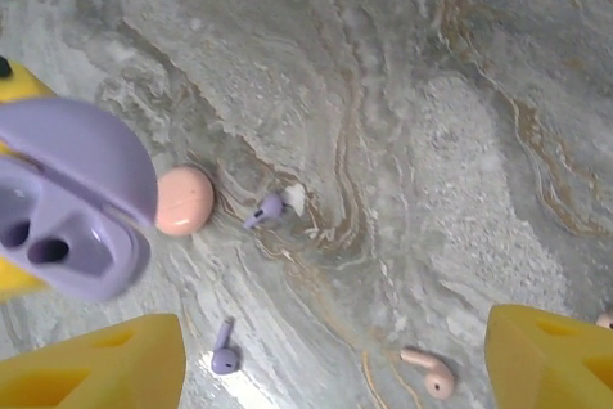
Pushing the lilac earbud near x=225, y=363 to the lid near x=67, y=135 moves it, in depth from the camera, closer
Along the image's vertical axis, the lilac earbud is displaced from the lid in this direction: down.
